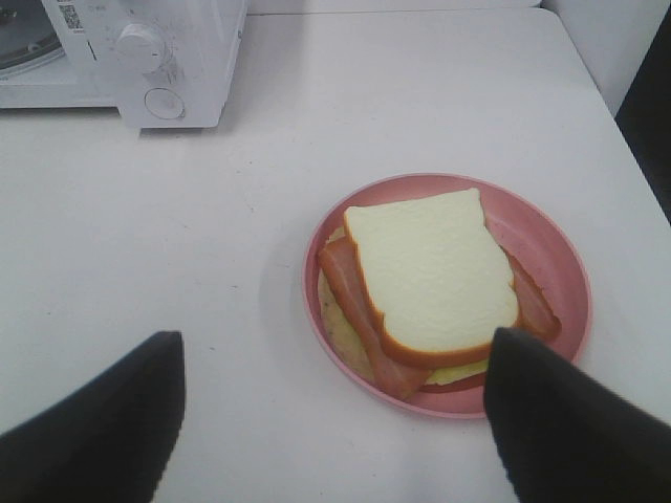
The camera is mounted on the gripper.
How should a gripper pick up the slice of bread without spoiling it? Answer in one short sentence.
Grip it lightly by opposite edges so that it doesn't get squashed or torn.
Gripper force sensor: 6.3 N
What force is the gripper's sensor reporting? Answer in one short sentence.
The gripper's sensor is reporting a force of 6.3 N.
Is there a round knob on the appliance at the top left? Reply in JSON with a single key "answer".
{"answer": "yes"}
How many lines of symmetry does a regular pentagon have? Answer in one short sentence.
A regular pentagon has five lines of symmetry.
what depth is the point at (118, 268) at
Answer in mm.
435 mm.
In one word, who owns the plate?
Unknown
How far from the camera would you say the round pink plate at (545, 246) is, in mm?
419 mm.
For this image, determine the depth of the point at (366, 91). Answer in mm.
583 mm.
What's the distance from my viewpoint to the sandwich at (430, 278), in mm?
361 mm.
